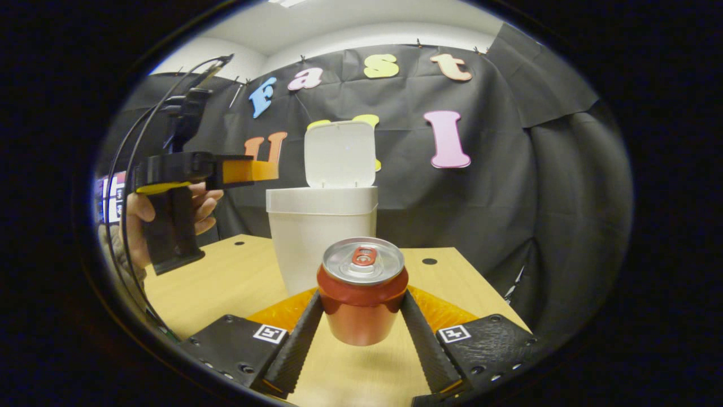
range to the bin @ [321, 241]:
11.7in.
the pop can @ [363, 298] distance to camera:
3.7in.
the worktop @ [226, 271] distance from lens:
17.6in.
